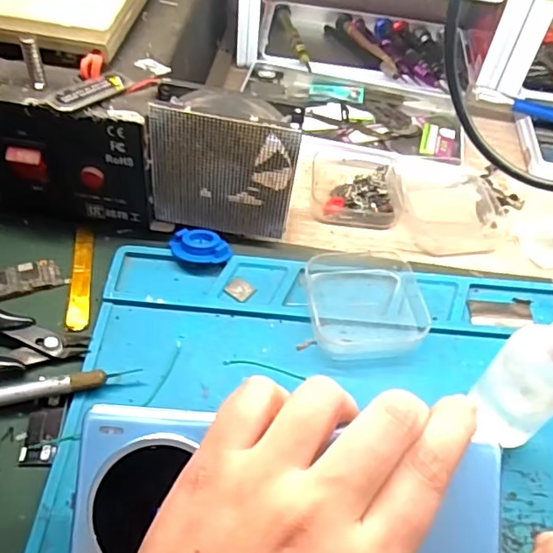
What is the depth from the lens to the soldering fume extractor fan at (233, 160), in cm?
32.2
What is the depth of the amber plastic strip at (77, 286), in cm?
32.1
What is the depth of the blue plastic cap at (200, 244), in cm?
33.3
